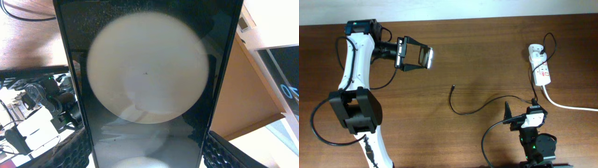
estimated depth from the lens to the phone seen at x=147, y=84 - 7.2cm.
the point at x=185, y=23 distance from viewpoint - 6.1cm.
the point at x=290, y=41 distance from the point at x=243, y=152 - 74.4cm.
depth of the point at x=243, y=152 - 6.6cm.
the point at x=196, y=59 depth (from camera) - 6.7cm.
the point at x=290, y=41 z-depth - 57.9cm.
